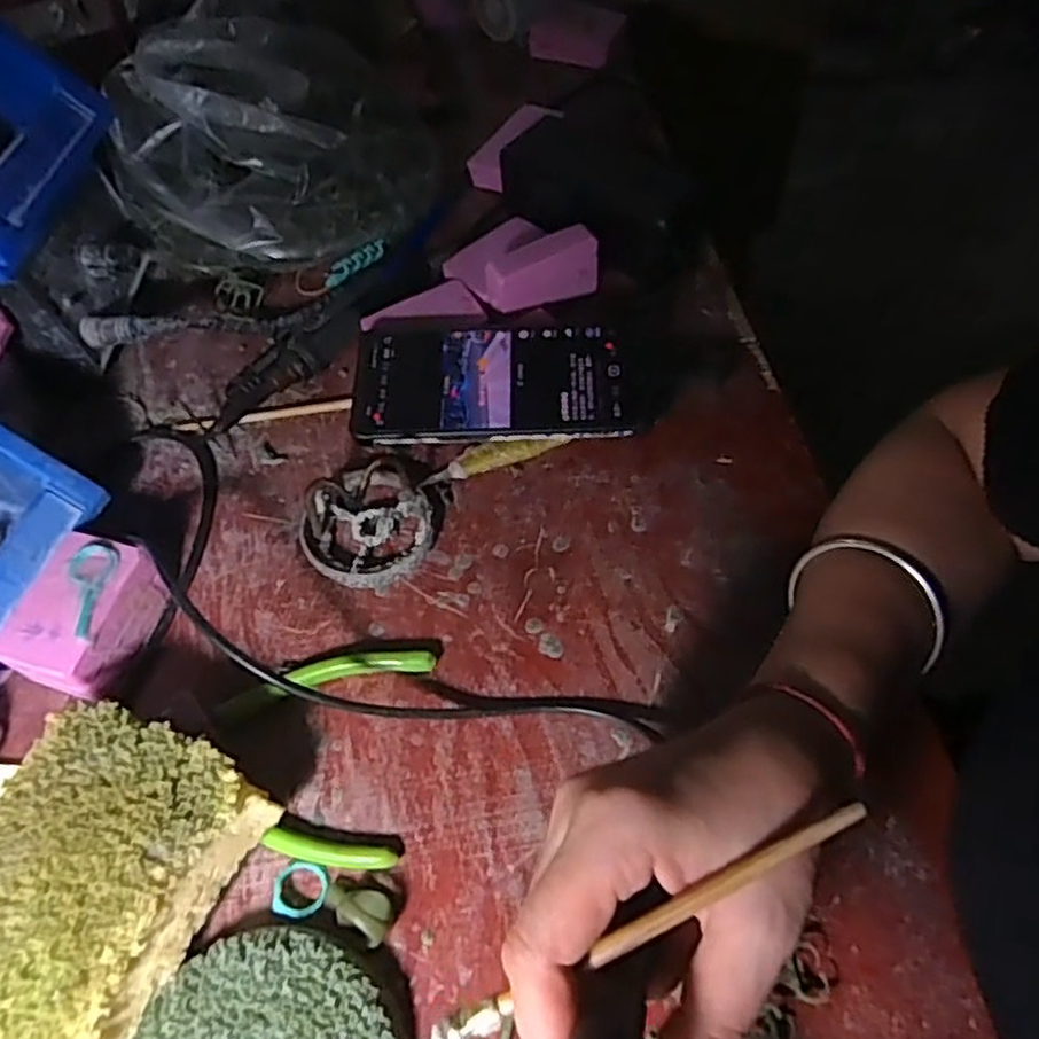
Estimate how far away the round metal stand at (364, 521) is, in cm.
41.7
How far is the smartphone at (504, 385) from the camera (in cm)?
44.7
